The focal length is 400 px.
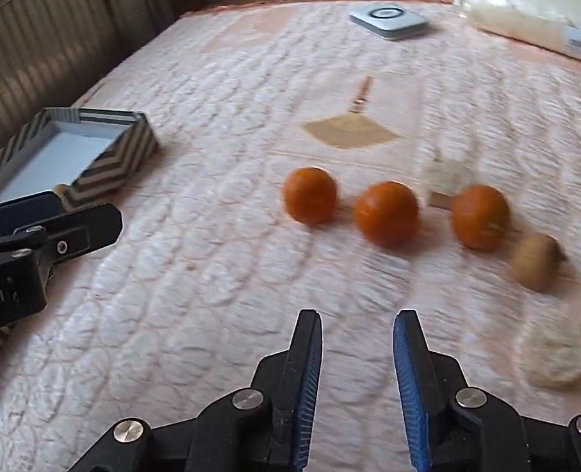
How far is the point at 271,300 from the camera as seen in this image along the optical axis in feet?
0.664

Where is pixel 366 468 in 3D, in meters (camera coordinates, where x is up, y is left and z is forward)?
(-0.094, -0.027, 0.137)

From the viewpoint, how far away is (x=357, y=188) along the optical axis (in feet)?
0.791

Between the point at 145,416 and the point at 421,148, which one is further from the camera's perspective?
the point at 421,148

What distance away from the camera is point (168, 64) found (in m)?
0.473

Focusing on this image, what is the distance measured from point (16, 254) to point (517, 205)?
24.1 centimetres

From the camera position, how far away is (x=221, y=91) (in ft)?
1.218

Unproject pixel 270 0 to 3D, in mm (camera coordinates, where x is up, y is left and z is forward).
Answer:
(388, 46, 572)

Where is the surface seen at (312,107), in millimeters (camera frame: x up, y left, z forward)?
(106, -16, 314)

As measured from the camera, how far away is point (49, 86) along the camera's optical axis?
55.0 cm

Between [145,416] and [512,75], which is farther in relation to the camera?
[512,75]

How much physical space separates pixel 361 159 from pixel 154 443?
0.223 meters

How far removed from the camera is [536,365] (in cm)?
13.0

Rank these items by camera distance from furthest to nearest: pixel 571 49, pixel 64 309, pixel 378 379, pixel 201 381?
pixel 571 49 > pixel 64 309 > pixel 201 381 > pixel 378 379

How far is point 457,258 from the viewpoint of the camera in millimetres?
190

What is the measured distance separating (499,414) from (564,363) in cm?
8.9

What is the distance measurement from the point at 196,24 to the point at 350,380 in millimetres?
614

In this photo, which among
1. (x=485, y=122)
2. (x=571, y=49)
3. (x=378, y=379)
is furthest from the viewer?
(x=571, y=49)

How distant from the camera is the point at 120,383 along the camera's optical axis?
0.189 meters

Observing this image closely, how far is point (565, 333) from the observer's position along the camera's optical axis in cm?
13.0

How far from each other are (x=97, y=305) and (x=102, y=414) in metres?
0.074

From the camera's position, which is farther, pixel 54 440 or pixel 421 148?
pixel 421 148

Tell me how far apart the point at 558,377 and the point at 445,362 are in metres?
0.078
